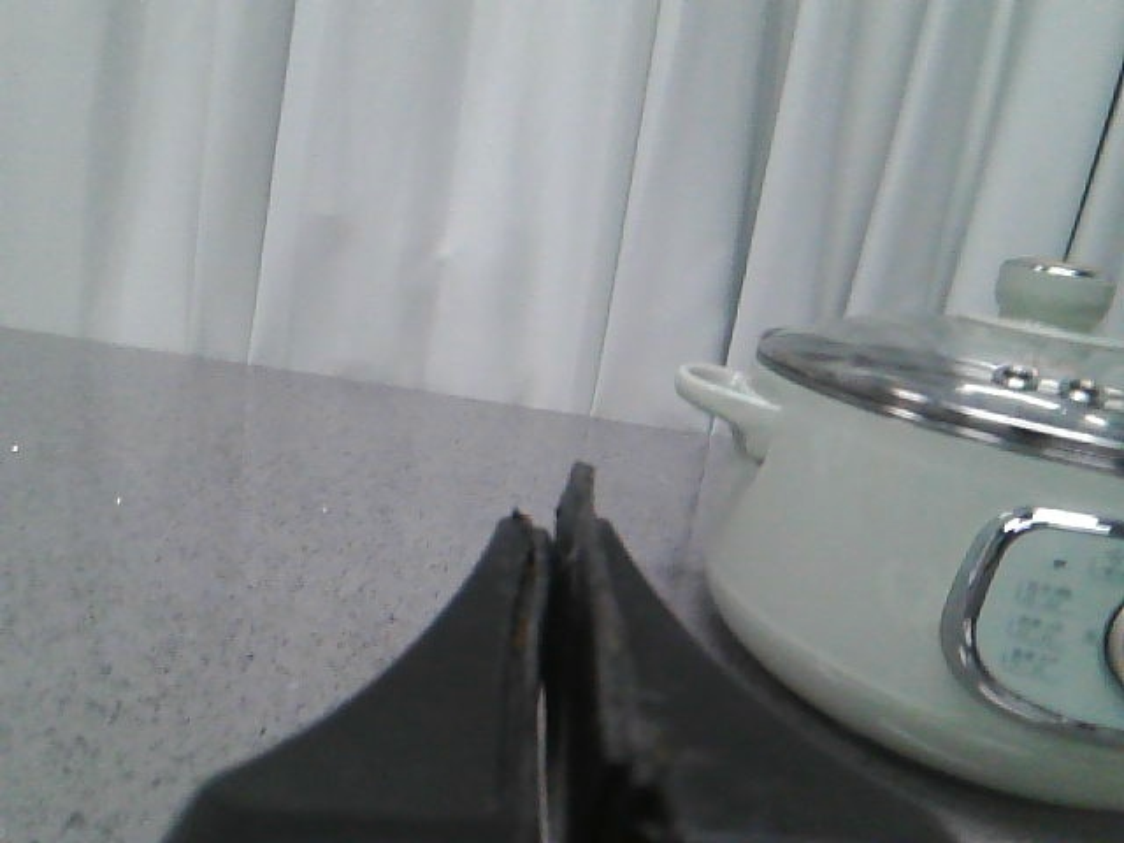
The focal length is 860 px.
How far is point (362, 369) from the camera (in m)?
0.798
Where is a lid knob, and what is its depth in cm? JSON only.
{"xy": [1054, 290], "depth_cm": 36.6}
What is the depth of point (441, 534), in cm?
47.9
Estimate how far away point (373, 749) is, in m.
0.062
